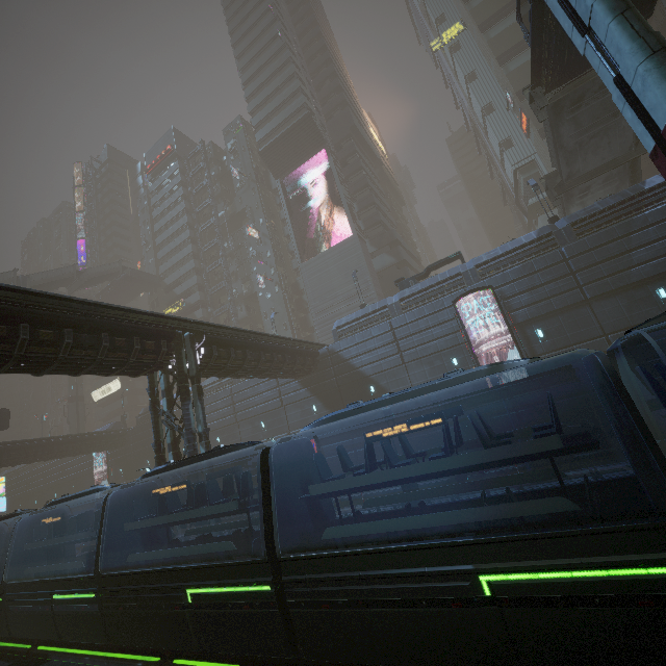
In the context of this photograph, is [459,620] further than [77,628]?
No

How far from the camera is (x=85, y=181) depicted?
78.9 m

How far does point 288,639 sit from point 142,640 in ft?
20.2

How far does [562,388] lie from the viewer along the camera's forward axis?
20.1 meters

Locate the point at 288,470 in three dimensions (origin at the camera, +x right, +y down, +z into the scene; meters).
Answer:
(-1.26, 3.92, 9.47)

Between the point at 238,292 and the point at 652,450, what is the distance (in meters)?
52.6

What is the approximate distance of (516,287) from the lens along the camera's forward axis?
22.0 m

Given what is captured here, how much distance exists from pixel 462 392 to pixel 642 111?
664 inches

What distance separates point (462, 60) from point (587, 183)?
112 ft

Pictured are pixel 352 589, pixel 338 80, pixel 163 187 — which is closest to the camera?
pixel 352 589

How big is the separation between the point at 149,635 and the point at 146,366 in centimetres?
1056

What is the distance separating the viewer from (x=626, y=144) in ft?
73.4

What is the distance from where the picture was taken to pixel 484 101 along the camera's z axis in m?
44.3

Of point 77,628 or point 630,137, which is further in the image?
point 630,137

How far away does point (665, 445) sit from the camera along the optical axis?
710 cm

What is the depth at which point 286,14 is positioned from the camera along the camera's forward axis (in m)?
55.9

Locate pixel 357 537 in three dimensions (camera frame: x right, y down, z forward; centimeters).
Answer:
(73, 610, 993)

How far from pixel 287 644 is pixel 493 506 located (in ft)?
20.1

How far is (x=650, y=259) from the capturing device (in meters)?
18.8

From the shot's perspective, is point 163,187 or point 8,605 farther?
point 163,187

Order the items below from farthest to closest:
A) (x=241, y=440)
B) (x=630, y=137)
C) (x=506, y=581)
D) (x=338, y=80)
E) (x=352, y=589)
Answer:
(x=338, y=80), (x=241, y=440), (x=630, y=137), (x=352, y=589), (x=506, y=581)

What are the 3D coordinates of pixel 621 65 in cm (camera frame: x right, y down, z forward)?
(862, -800, 995)

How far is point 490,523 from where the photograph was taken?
7.74 meters
